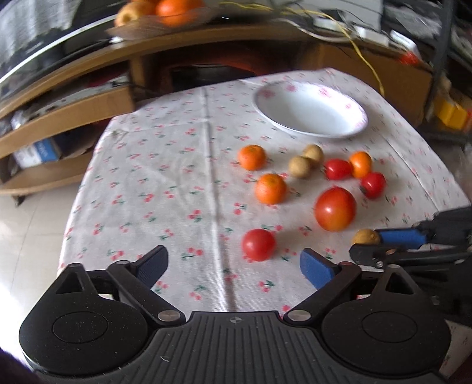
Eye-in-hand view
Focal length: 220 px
Would moving the yellowish-brown fruit @ (298, 164) a bit to the left, as the camera sees it, bring it sideways closer to the small red tomato @ (372, 183)?
no
If the yellowish-brown fruit @ (298, 164) and the small red tomato @ (372, 183) traded places in a tray, with the small red tomato @ (372, 183) moving to where the yellowish-brown fruit @ (298, 164) is, which way in the image would the small red tomato @ (372, 183) move, left or right?
left
Seen through the back of a slide of this image, which side holds the cherry-print cloth @ (164, 179), right or left?
right
